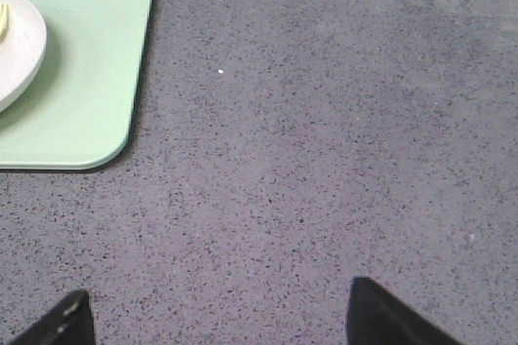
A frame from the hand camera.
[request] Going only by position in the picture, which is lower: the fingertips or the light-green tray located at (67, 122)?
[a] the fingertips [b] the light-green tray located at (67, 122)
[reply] [a] the fingertips
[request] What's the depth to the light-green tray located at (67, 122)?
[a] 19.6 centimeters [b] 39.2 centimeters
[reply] [b] 39.2 centimeters
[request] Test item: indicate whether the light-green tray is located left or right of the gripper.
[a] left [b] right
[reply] [a] left
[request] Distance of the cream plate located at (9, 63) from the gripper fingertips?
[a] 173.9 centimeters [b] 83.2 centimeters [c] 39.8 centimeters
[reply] [c] 39.8 centimeters
